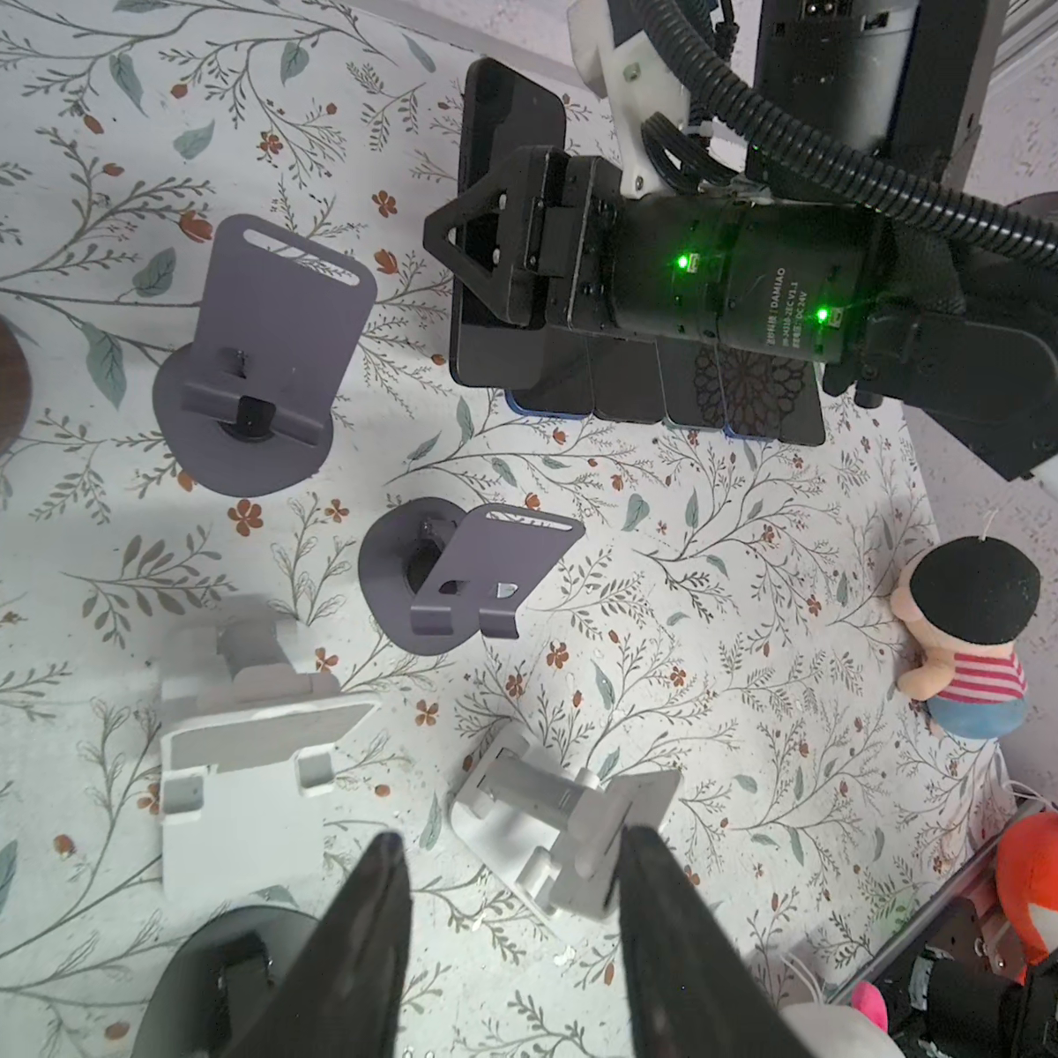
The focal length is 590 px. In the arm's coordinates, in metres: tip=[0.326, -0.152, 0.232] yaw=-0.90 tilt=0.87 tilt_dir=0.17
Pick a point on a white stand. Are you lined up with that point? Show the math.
White stand: pixel (257, 721)
Spot straight below the gripper: (517, 866)
Error right in the image ≈ -0.026 m
Error up in the image ≈ 0.018 m
Image right, in the arm's axes = (cos(yaw), sin(yaw)) = (cos(-0.90), sin(-0.90)) = (0.622, -0.783)
Image up, in the arm's axes = (-sin(yaw), cos(yaw)) = (0.783, 0.622)
Move = error right × image right + error up × image up = -0.026 × (0.622, -0.783) + 0.018 × (0.783, 0.622) = (-0.002, 0.032) m
Goal = tip + move = (0.326, -0.152) + (-0.002, 0.032) = (0.324, -0.120) m
Distance to move = √((-0.002)² + 0.032²) = 0.032 m
Lined up (within 0.02 m)? 0.032 ≥ 0.02, so no
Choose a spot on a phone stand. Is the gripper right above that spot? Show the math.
Phone stand: pixel (450, 567)
Spot straight below the gripper: (517, 866)
Error right in the image ≈ 0.054 m (measured parallel to the ground, though from here the point appears left of the landing spot)
Error up in the image ≈ 0.078 m
Image right, in the arm's axes = (cos(yaw), sin(yaw)) = (cos(-0.90), sin(-0.90)) = (0.622, -0.783)
Image up, in the arm's axes = (-sin(yaw), cos(yaw)) = (0.783, 0.622)
Move = error right × image right + error up × image up = 0.054 × (0.622, -0.783) + 0.078 × (0.783, 0.622) = (0.095, 0.006) m
Goal = tip + move = (0.326, -0.152) + (0.095, 0.006) = (0.421, -0.146) m
Distance to move = √(0.095² + 0.006²) = 0.095 m
Lined up (within 0.02 m)? 0.095 ≥ 0.02, so no
